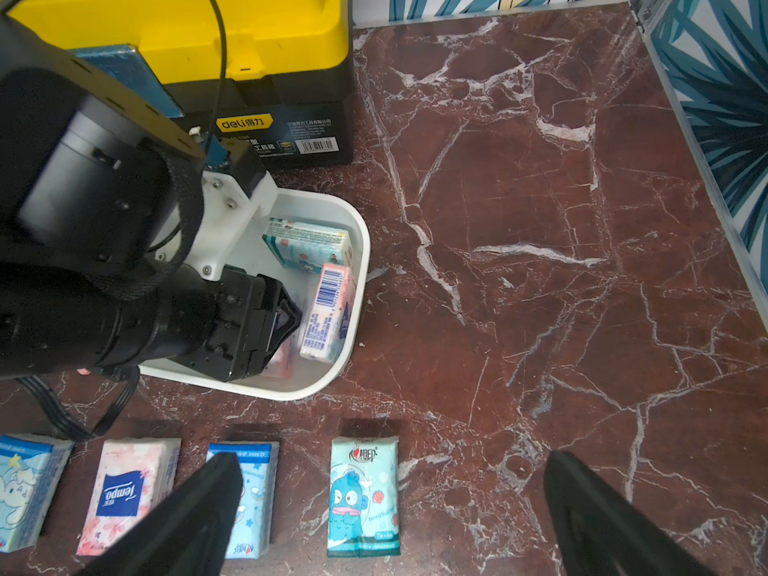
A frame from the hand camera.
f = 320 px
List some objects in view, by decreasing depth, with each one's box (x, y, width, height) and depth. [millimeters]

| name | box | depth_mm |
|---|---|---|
| teal tissue pack | [262, 218, 91, 56] | 286 |
| white plastic bin | [140, 189, 231, 212] | 285 |
| yellow black toolbox | [11, 0, 341, 168] | 263 |
| pink tissue pack | [300, 263, 56, 100] | 261 |
| pink tissue pack | [77, 439, 104, 117] | 258 |
| blue tissue pack | [207, 442, 72, 117] | 244 |
| blue tissue pack | [327, 437, 73, 121] | 242 |

